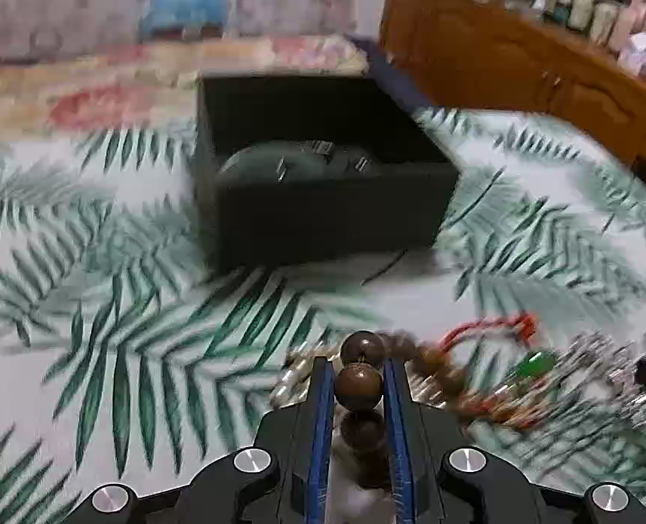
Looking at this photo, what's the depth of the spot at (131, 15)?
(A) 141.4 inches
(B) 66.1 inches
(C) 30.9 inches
B
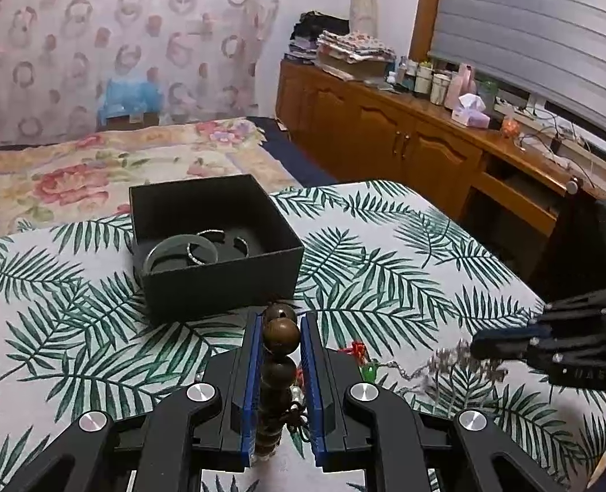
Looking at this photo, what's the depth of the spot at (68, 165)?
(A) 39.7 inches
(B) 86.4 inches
A
